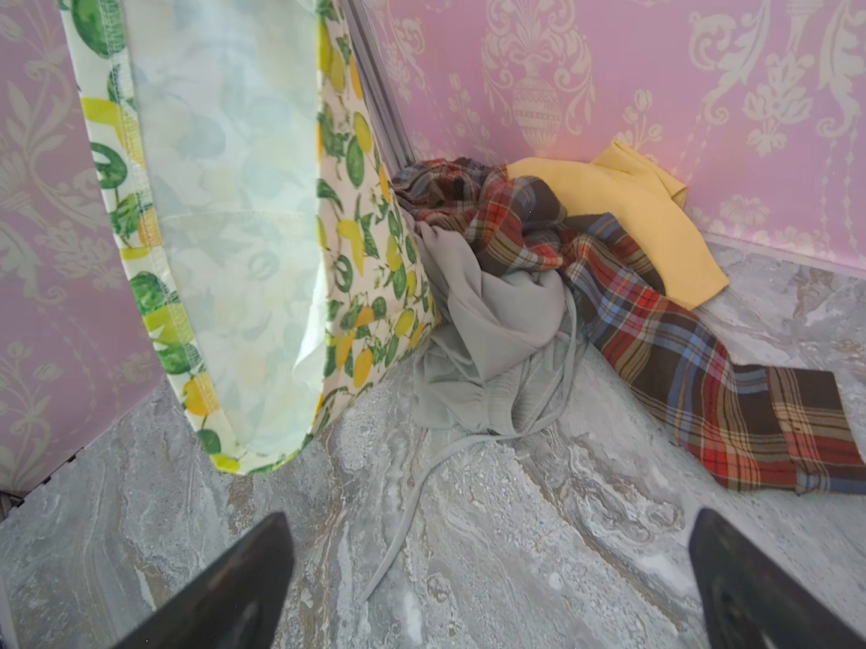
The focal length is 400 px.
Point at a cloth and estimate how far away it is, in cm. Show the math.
Location: (622, 183)
Edges: (571, 161), (728, 280)
Span in pixels = √((728 - 571)² + (280 - 161)²) = 197 px
Real span ≈ 23.2 cm
Depth = focal length · real span / span in pixels = 400 · 23.2 / 197 = 47.1 cm
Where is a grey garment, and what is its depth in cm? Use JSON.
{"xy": [498, 360], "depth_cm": 36.4}
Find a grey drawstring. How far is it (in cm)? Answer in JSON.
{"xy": [542, 420], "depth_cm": 38.9}
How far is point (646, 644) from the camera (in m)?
0.277
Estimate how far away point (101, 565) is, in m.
0.396
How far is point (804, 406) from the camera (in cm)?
34.4
